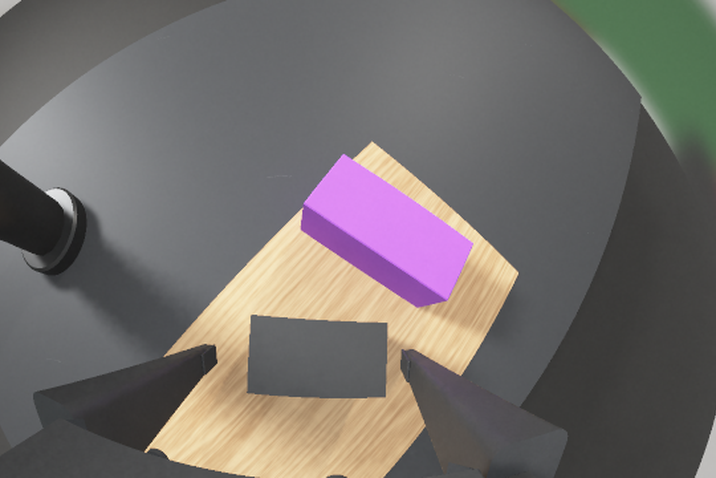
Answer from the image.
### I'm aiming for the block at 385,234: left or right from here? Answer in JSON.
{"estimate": "right"}

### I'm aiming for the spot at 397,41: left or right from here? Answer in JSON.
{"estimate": "right"}

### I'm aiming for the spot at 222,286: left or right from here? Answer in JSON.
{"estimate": "left"}

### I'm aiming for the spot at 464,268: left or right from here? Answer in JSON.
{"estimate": "right"}

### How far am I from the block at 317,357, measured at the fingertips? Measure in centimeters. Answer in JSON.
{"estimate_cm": 4.1}

